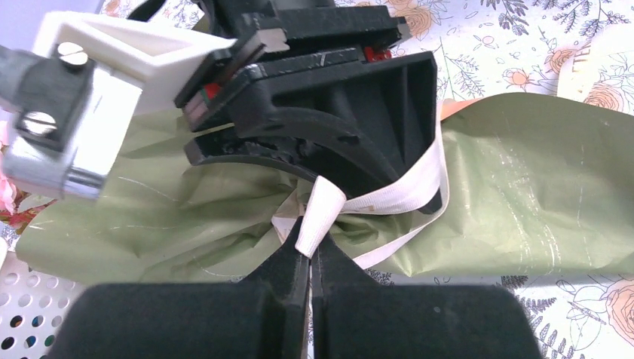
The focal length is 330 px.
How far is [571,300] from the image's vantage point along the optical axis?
0.196 meters

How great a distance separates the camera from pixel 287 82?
0.102 metres

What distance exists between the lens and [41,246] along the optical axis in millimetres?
174

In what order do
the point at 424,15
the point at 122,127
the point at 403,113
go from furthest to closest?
the point at 424,15 > the point at 403,113 > the point at 122,127

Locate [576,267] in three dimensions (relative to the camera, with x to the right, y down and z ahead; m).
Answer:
(0.139, 0.047, 0.171)

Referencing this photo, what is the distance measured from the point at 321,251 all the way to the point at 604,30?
0.314 meters

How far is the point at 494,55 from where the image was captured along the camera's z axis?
11.02 inches

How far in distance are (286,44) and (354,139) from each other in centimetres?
4.3

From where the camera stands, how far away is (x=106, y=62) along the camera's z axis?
0.094m

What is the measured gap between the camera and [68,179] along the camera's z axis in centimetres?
8.5

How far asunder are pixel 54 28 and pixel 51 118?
24 mm

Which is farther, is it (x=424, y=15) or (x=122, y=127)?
(x=424, y=15)

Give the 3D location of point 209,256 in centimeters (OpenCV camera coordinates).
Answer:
(-7.1, 5.1, 21.5)

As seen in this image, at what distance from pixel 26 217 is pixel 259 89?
0.768ft

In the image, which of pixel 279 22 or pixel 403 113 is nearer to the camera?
pixel 279 22

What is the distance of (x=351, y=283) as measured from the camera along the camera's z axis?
7.5 centimetres

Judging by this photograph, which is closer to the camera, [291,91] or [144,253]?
[291,91]

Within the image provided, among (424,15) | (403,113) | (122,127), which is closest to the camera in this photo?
(122,127)

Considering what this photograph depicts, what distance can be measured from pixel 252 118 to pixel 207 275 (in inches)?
6.07

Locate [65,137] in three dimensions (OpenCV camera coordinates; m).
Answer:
(-0.066, -0.011, 0.084)

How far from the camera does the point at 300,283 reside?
7.9cm

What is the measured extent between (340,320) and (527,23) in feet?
1.124

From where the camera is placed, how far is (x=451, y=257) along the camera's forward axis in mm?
175
